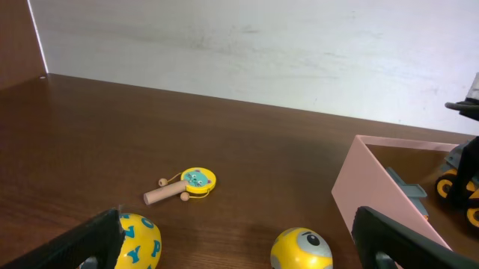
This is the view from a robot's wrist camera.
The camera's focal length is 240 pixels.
**Question:** Picture this frame reflected across its vertical center line. On which side of the yellow one-eyed egg at (300,250), right or left, does the wooden handle land?
**Answer:** right

**Question:** Does the left side of the frame lie nearer to the wooden handle than the right side does?
**Answer:** yes

**Question:** Suppose the yellow one-eyed egg at (300,250) was the goal and the gripper had been traveling to the right as the camera sees it. Has it stopped short or overshot?
**Answer:** stopped short

**Question:** If the picture were mirrored top-to-bottom, would the yellow one-eyed egg at (300,250) then sit nearer the bottom edge than the wooden handle?
**Answer:** no

